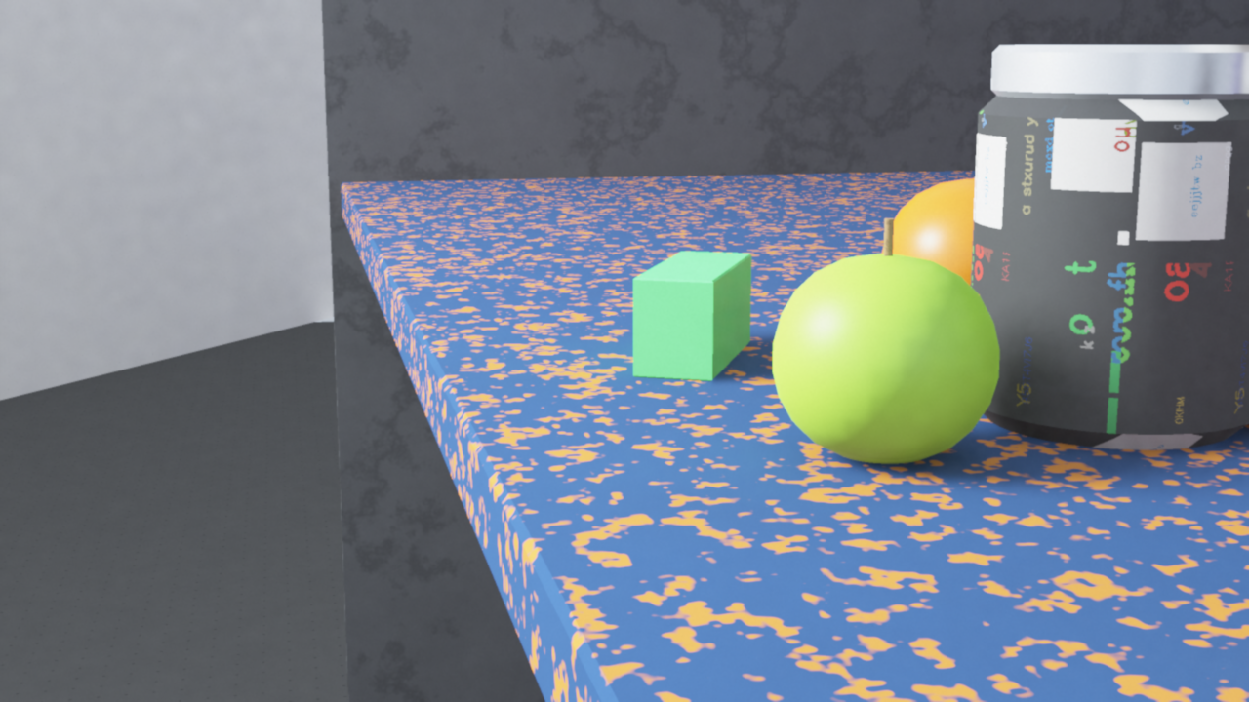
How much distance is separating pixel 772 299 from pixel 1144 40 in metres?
0.914

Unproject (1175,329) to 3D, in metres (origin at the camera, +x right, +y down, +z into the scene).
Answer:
(0.152, -0.006, 0.415)

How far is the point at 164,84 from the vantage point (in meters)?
4.192

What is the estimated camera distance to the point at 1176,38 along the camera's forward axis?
1452 mm

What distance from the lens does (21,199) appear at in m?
3.787

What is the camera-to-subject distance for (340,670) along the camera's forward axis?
213.2cm

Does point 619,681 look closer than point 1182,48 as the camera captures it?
Yes

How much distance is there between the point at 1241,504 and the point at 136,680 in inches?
77.14

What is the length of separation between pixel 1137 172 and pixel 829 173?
1000 mm

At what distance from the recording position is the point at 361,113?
4.247ft

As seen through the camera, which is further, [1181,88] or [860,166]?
[860,166]

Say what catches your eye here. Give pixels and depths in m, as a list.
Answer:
- jar (1116,242): 0.413 m

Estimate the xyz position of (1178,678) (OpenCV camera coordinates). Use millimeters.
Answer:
(100, 59, 273)

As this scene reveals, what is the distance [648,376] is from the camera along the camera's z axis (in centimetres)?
52.2

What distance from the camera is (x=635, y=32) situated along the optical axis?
1.334 m

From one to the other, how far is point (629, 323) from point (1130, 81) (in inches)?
10.47

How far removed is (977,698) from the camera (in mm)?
264

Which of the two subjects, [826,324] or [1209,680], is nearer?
[1209,680]
